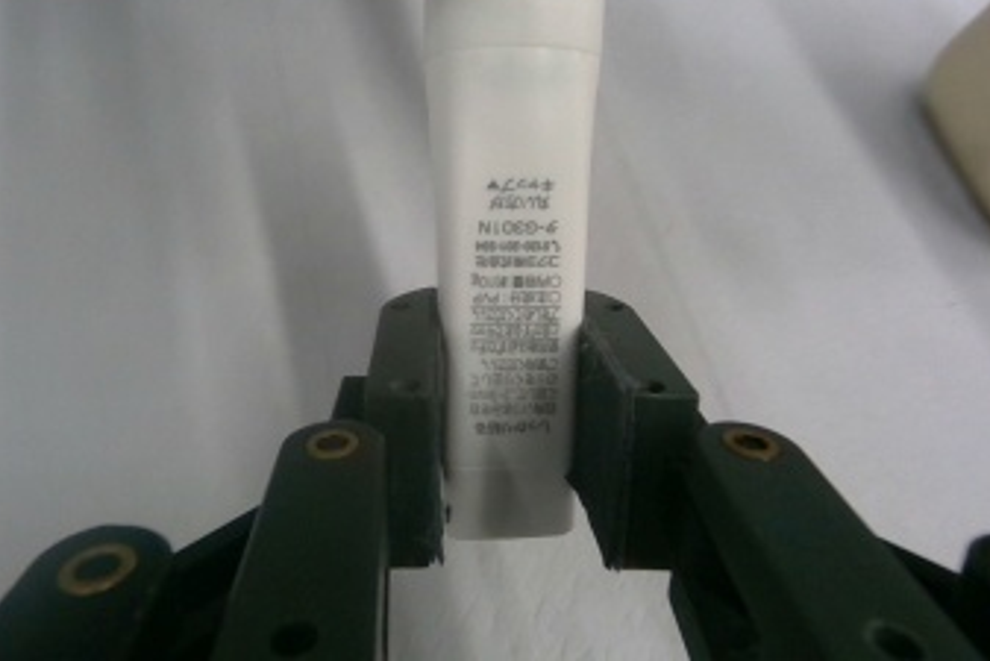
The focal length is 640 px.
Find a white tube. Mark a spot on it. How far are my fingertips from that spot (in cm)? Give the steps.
Where the fingertips would meet: pixel (496, 345), depth ≈ 11.2 cm
White tube: pixel (512, 7), depth ≈ 7.8 cm
Ahead = object depth − fingertip depth = 7.8 − 11.2 = -3.4 cm
Right of the fingertips ≈ -0.1 cm
Down from the fingertips ≈ -4.3 cm
Distance = √(ahead² + right² + down²) = √((-3.4)² + (-0.1)² + (-4.3)²) = 5.5 cm
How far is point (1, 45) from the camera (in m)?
0.160
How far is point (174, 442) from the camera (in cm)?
12.7
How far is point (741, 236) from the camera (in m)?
0.181
